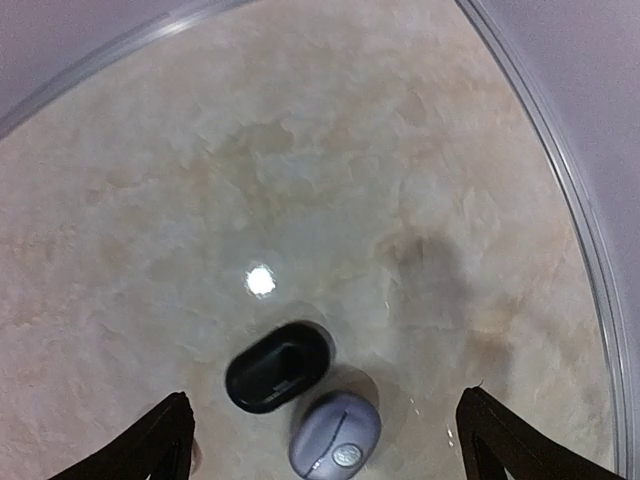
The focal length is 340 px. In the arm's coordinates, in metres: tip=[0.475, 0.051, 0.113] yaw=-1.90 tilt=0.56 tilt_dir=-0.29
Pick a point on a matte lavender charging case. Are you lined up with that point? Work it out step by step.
Matte lavender charging case: pixel (334, 442)
Spot straight below the gripper: (329, 352)
Error right in the image ≈ 0.002 m
Error up in the image ≈ -0.051 m
Image right, in the arm's axes = (cos(yaw), sin(yaw)) = (cos(-1.90), sin(-1.90)) = (-0.323, -0.946)
Image up, in the arm's axes = (-sin(yaw), cos(yaw)) = (0.946, -0.323)
Move = error right * image right + error up * image up = 0.002 * (-0.323, -0.946) + (-0.051) * (0.946, -0.323) = (-0.049, 0.015) m
Goal = tip + move = (0.475, 0.051) + (-0.049, 0.015) = (0.426, 0.066) m
Distance to move = sqrt((-0.049)^2 + 0.015^2) = 0.051 m
Lined up (within 0.02 m)? 0.051 >= 0.02, so no
